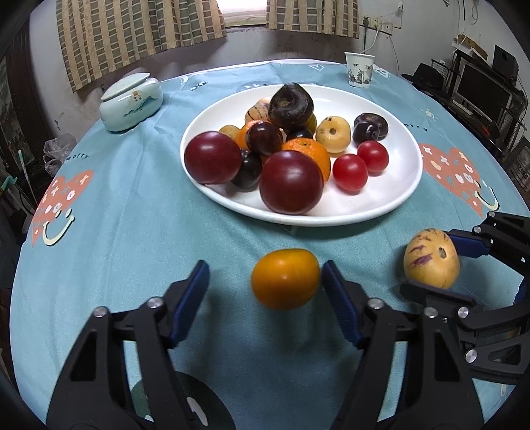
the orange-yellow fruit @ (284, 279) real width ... 0.04m
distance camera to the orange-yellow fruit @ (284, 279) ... 0.10m
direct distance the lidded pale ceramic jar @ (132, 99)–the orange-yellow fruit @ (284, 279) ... 0.36m
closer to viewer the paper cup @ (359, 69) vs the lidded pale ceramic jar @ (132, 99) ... the lidded pale ceramic jar
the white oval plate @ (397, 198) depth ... 0.12m
